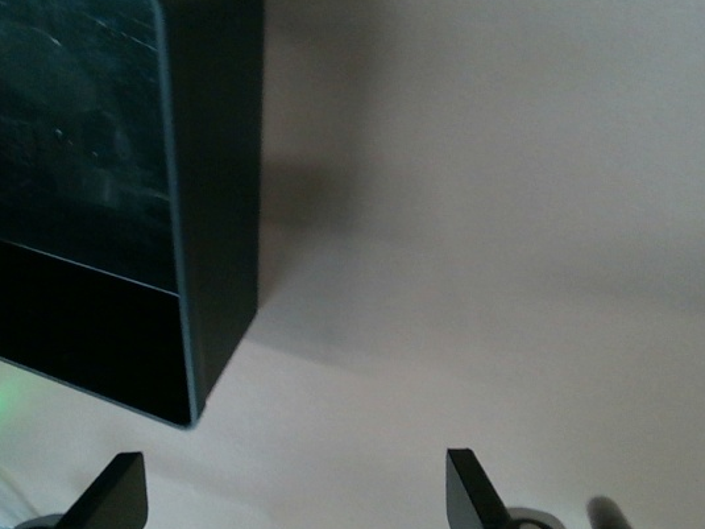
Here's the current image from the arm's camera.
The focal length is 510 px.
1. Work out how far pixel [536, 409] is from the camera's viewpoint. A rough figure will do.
It's about 0.34 metres away.
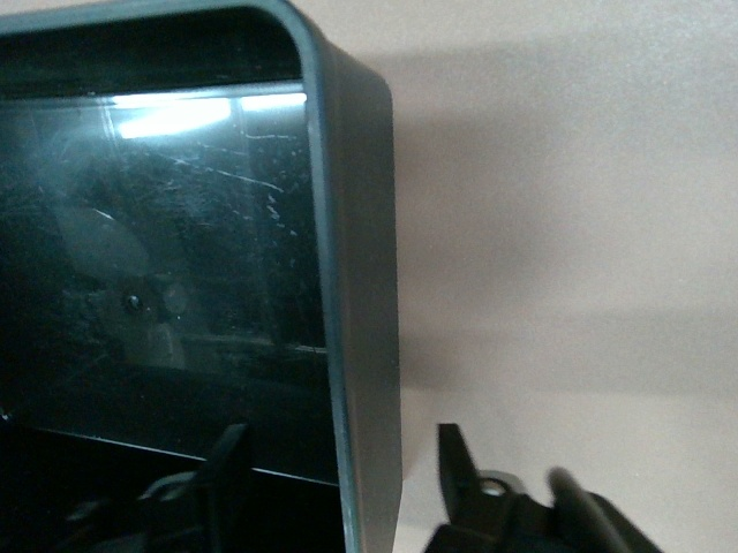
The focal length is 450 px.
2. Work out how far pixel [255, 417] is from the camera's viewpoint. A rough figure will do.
It's about 0.26 metres away.
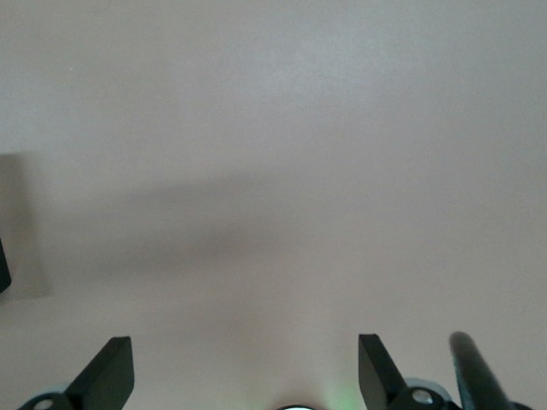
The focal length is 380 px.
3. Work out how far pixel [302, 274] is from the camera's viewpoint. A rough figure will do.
It's about 0.67 metres away.
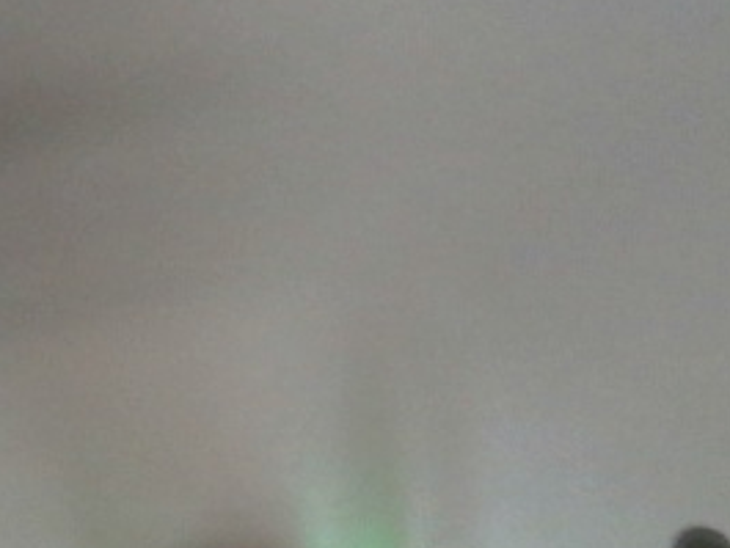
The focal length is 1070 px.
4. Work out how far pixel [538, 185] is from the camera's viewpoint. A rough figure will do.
It's about 0.61 metres away.
